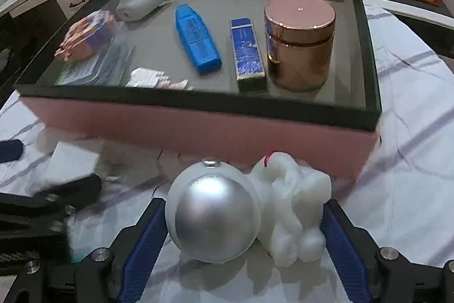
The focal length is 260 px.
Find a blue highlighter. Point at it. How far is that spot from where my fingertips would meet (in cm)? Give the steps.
Where the fingertips would meet: at (245, 208), depth ≈ 12.9 cm
Blue highlighter: at (197, 43), depth ≈ 20.0 cm
Ahead = object depth − fingertip depth = 20.0 − 12.9 = 7.1 cm
Right of the fingertips ≈ -3.8 cm
Down from the fingertips ≈ -11.4 cm
Distance = √(ahead² + right² + down²) = √(7.1² + (-3.8)² + (-11.4)²) = 14.0 cm
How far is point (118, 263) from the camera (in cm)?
6.5
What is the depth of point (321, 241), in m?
0.10
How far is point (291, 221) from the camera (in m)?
0.09
